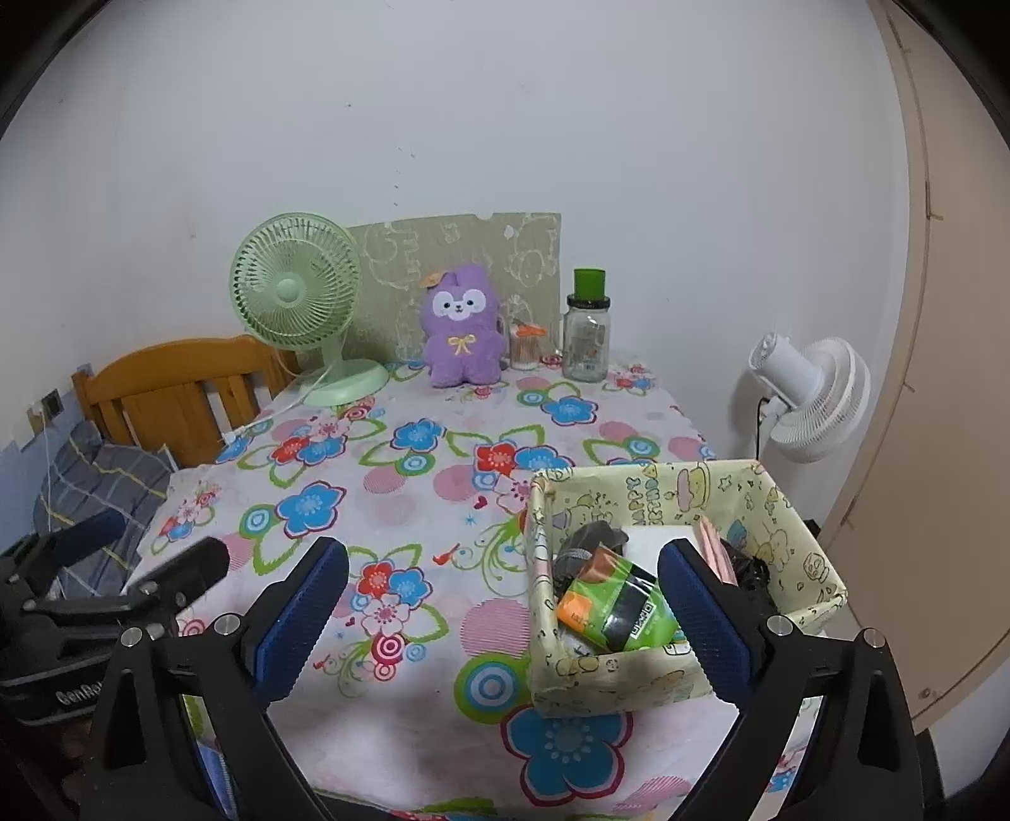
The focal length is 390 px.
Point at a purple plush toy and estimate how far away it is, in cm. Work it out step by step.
Pixel: (464, 346)
Opposite edges: (422, 329), (496, 322)
Size in pixels = √((496 - 422)² + (329 - 322)²) = 74 px
Actual size ≈ 12.7 cm
Depth = focal length × actual size / size in pixels = 390 × 12.7 / 74 = 66.9 cm
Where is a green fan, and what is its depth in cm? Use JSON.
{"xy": [296, 272], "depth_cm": 45.6}
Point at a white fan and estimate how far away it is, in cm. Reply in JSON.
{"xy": [819, 386], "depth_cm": 58.4}
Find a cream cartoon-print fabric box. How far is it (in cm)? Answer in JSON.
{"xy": [738, 494], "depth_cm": 28.8}
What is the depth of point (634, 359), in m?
0.734
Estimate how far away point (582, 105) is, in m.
0.510
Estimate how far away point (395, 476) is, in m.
0.439
